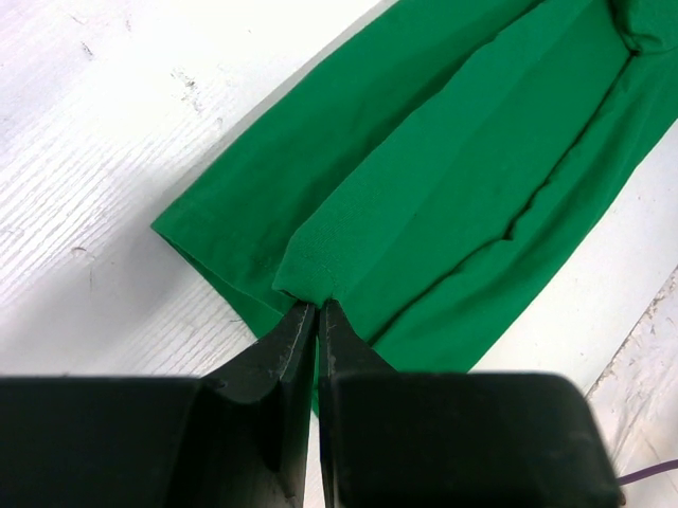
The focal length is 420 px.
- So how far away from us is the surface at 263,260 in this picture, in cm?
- 22.2 centimeters.
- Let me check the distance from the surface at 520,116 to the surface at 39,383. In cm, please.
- 32.6 centimeters.
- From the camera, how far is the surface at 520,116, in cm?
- 29.5 centimeters.
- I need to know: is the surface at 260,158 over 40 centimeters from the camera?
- Nope.
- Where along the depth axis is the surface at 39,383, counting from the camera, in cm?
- 3.4 centimeters.
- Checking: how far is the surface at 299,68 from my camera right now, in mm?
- 223 millimeters.
